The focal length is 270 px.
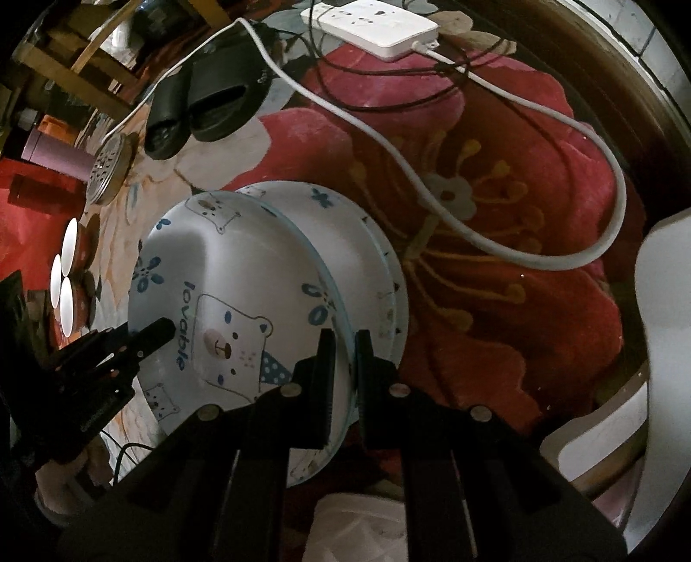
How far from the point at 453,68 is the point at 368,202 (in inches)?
7.22

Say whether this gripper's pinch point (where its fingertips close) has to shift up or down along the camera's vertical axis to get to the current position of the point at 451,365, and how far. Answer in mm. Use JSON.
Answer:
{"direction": "down", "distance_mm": 32}

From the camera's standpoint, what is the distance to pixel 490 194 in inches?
7.35

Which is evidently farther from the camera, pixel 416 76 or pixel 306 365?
pixel 416 76

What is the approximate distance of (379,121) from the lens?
0.216 metres

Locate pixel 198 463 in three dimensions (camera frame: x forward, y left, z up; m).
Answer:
(0.046, 0.035, -0.046)

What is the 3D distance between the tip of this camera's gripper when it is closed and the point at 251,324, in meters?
0.064

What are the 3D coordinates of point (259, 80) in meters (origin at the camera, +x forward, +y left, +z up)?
(0.239, 0.095, 0.227)

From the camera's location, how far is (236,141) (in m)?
0.256

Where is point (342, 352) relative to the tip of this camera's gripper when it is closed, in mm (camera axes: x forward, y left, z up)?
(-16, 0, 2)

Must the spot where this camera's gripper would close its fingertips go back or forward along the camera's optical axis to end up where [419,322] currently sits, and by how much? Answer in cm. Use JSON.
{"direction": "forward", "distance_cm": 5.9}

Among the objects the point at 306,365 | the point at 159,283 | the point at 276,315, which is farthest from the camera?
the point at 159,283

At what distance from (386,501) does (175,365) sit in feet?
0.680

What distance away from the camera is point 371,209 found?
0.682 ft

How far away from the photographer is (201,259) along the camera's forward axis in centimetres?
17.0

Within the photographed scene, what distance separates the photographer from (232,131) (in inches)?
10.08

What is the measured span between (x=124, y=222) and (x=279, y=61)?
327 mm

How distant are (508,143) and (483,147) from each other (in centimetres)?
2.7

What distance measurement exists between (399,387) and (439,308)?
12.1 cm

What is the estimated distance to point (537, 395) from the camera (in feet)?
0.506

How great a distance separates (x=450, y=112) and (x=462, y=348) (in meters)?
0.208

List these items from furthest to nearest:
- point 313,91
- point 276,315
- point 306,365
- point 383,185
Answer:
point 313,91
point 383,185
point 276,315
point 306,365

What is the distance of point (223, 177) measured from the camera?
0.254 meters

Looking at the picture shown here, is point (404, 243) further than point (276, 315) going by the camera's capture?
Yes

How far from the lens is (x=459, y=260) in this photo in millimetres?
186

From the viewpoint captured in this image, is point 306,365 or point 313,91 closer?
point 306,365

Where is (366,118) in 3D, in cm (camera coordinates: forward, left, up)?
(21.9, -2.4, 14.8)
